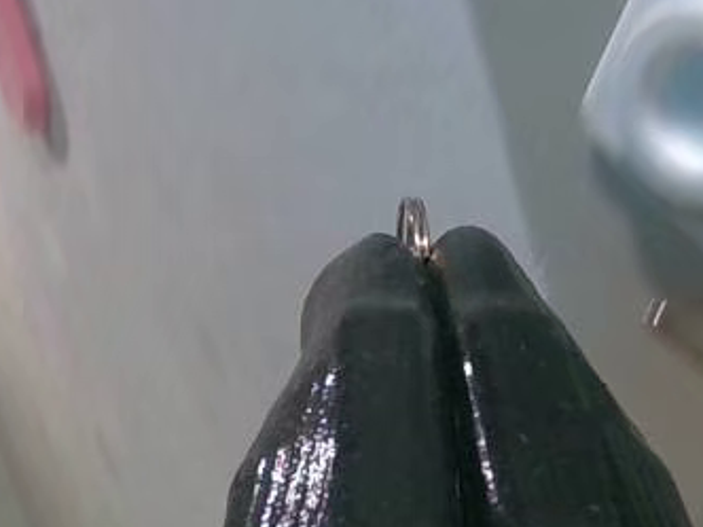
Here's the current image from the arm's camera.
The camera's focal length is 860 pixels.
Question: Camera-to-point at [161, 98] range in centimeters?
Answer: About 33.4 cm

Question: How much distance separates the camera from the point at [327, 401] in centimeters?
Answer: About 6.7 cm

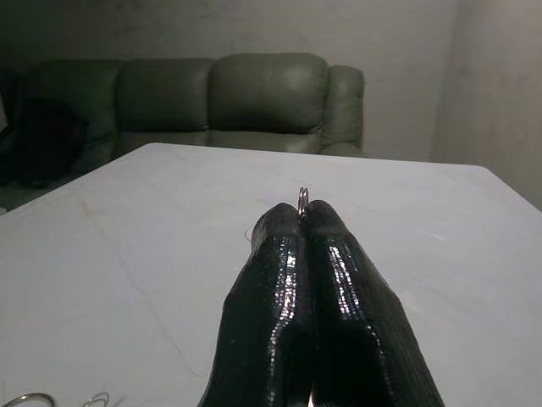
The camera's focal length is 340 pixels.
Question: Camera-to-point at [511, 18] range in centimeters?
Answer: About 90.6 cm

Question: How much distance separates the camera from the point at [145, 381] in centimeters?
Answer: About 23.1 cm

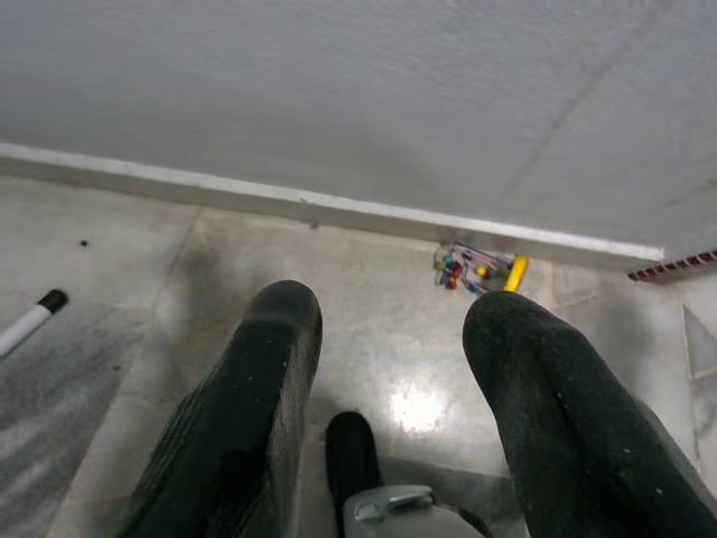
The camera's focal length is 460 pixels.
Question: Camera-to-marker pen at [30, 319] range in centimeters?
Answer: About 61.9 cm

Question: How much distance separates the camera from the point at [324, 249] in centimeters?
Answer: About 69.4 cm

